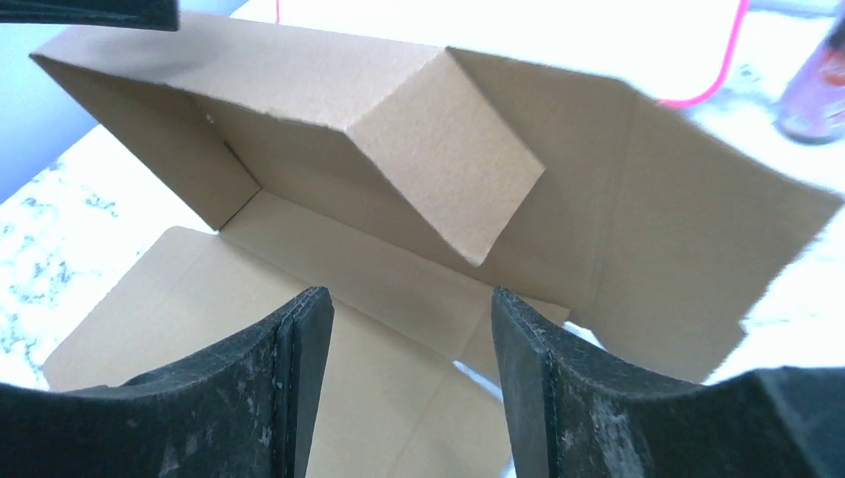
In a sideways sweep starting at the far right edge of the camera view, does the gripper line up with the pink-capped bottle seen at 811,115 after or before its current spot? before
Would the NumPy slice img[:, img.shape[1] // 2:] include the pink-capped bottle seen at 811,115? yes
